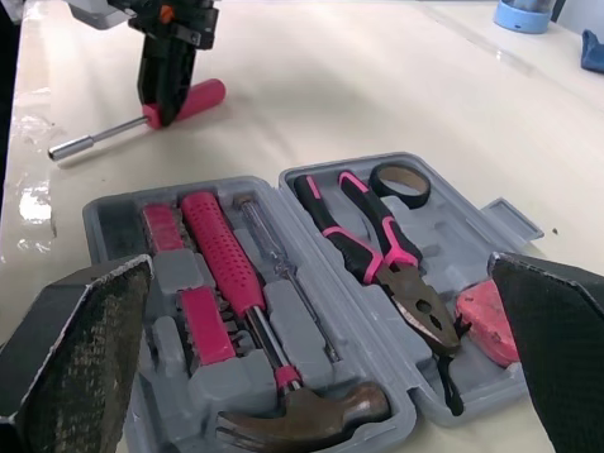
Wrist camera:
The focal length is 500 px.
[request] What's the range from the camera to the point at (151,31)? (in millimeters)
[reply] 360 mm
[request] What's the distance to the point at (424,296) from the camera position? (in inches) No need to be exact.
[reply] 11 in
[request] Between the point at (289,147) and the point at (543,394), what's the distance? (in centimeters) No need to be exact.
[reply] 37 cm
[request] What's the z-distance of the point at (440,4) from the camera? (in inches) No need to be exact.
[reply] 34 in
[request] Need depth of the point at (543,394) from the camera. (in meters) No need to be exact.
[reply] 0.08 m
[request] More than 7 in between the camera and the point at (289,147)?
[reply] yes
